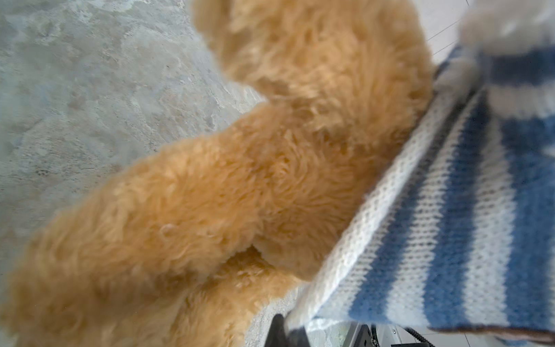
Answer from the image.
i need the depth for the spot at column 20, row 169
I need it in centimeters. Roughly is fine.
16
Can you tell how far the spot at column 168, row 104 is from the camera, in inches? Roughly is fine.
11
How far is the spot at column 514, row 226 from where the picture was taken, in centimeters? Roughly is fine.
6
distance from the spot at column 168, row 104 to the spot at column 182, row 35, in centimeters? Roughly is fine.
14
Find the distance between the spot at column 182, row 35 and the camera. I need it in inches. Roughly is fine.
14
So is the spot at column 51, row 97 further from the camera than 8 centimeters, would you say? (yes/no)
yes
